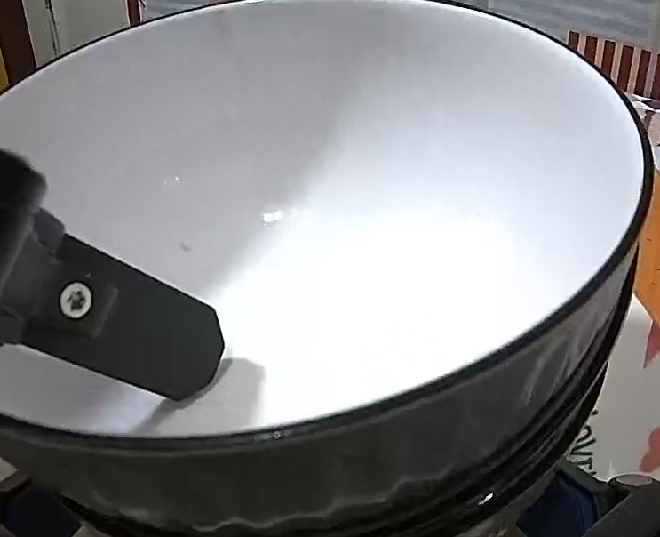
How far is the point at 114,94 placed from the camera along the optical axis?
13.1 centimetres

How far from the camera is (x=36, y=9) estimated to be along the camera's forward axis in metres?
1.768

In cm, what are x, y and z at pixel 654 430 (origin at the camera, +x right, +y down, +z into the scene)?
(7.7, 3.7, 14.0)

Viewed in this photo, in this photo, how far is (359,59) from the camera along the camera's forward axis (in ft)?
0.439

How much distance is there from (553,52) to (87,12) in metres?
1.825

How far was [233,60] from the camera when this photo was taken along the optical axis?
0.137 m

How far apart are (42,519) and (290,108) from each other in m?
0.096

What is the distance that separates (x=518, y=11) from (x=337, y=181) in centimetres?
109.5

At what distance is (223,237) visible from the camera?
5.58 inches

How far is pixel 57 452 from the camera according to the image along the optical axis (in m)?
0.061

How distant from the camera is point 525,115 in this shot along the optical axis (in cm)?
11.3

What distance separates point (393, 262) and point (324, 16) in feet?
0.176

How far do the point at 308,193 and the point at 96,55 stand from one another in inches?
2.14

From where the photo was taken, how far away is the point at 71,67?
0.404 ft

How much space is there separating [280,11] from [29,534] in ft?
0.369

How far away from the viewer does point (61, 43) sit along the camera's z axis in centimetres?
178.2

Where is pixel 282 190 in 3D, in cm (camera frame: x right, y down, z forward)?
(-1.0, -1.7, 14.4)

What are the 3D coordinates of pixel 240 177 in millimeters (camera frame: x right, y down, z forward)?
(-19, -20, 143)
